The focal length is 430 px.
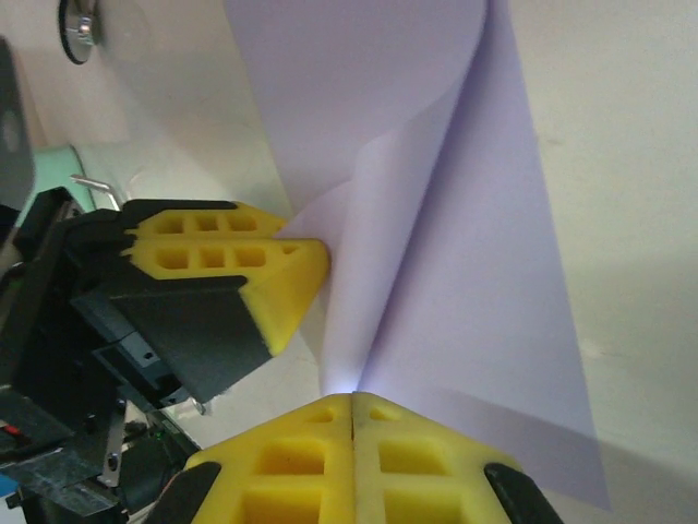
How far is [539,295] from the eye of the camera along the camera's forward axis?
0.330 feet

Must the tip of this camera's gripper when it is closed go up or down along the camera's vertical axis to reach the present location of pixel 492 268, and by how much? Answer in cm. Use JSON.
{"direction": "up", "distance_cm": 3.2}

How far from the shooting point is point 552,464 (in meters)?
0.110

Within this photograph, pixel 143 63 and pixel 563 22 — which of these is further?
pixel 143 63

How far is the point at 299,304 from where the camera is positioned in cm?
14.7

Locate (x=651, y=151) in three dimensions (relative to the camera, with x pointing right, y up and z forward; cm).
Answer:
(5.5, 2.0, 7.6)

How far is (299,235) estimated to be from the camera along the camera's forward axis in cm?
15.6

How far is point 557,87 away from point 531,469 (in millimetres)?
97

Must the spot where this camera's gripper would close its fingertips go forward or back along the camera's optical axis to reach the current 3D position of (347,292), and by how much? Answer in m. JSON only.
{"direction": "forward", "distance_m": 0.045}

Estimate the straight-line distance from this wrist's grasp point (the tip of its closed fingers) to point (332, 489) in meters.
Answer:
0.037

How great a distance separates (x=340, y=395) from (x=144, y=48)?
243 mm

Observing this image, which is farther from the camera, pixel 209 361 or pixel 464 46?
pixel 209 361

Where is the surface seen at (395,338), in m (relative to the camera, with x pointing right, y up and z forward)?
(0.016, -0.026, 0.144)

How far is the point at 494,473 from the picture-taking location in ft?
0.199

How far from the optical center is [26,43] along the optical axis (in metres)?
0.522

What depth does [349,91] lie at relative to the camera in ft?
0.423

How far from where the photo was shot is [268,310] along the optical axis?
0.134 meters

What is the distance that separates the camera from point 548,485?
113 millimetres

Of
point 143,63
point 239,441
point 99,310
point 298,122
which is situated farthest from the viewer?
point 143,63

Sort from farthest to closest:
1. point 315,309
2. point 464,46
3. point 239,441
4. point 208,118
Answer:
point 208,118, point 315,309, point 464,46, point 239,441

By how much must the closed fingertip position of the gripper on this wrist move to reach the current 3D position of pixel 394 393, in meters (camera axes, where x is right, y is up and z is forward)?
(0.016, -0.013, 0.059)

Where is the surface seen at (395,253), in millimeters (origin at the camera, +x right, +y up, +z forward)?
(14, 2, 128)

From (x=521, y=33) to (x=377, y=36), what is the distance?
0.137 feet

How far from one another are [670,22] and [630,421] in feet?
0.255

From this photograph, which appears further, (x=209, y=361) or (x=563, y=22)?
(x=209, y=361)

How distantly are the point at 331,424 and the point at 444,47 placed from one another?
0.088m

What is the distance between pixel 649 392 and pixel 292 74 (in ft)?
0.447
